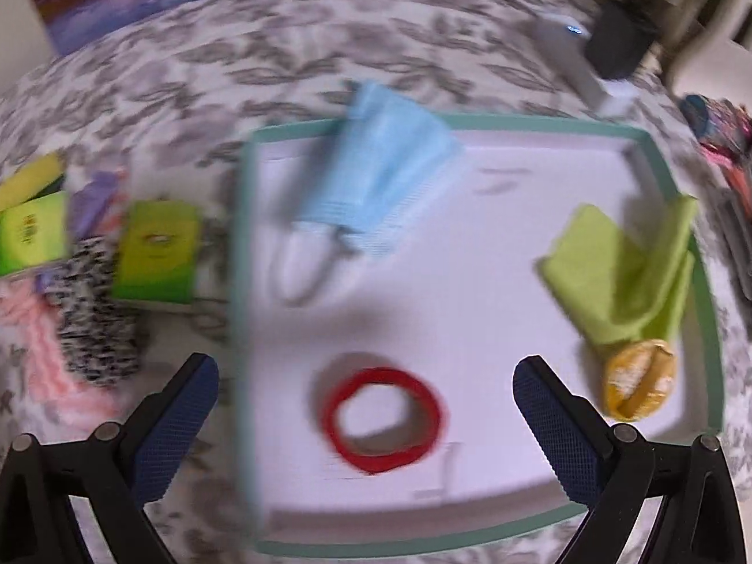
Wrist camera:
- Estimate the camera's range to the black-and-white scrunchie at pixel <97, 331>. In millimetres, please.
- It's roughly 153 millimetres from the lens.
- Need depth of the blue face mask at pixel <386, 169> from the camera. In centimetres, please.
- It's 16.6 centimetres away.
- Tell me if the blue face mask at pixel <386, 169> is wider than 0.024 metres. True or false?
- True.
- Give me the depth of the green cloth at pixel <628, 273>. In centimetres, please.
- Approximately 18.2 centimetres.
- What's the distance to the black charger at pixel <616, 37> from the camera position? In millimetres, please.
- About 180 millimetres from the camera.
